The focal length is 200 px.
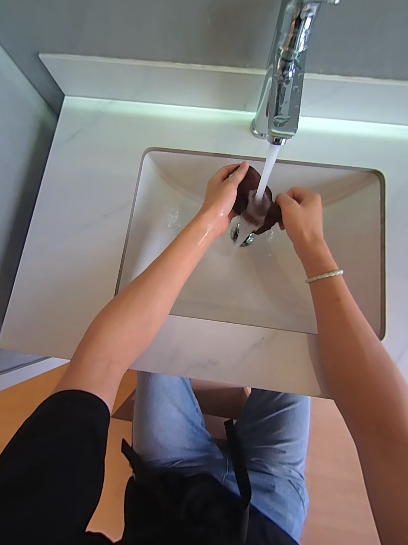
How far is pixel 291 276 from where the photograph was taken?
437 mm

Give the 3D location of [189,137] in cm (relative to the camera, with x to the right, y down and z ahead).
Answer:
(-2.9, -26.7, 39.0)

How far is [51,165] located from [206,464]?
2.425 ft

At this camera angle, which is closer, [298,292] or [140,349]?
[140,349]

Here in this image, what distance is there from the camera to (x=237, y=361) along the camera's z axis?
312 millimetres

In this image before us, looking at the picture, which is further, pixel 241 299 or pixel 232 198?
pixel 241 299

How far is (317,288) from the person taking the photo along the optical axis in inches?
11.87

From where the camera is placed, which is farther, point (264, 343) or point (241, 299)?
point (241, 299)

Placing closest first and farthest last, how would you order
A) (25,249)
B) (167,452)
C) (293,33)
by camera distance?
(293,33), (25,249), (167,452)

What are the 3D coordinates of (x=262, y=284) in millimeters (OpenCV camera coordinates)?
(130, 27, 440)

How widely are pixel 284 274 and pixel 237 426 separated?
1.564ft

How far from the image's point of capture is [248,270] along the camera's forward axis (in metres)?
0.467

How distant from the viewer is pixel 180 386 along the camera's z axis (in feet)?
1.817

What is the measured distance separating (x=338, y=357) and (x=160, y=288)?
267 mm

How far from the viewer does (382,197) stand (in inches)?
13.76

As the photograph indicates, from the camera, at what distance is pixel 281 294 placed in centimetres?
41.8

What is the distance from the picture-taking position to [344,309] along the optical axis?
0.271 m

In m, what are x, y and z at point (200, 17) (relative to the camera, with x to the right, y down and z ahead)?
(-0.006, -0.358, 0.277)

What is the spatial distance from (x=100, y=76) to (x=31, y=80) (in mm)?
148

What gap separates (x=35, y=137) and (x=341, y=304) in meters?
0.648

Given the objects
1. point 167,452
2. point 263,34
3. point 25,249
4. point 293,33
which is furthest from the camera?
point 167,452

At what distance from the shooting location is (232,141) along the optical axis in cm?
37.4

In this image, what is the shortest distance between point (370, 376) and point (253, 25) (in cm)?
49.3
